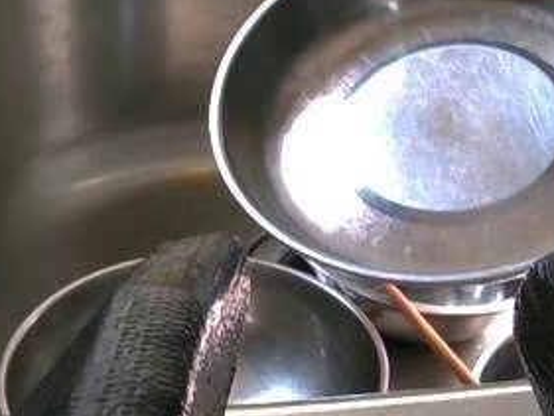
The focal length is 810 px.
Point (336, 320) is more remote from the camera than point (204, 267) by 233 mm.
Going straight from point (288, 166) to the bowl @ (454, 121) covers 66 mm.
Between point (40, 117) and the bowl @ (454, 121), the one closer to the camera is the bowl @ (454, 121).
From where the picture was taken, point (294, 58) is about 325 mm away.
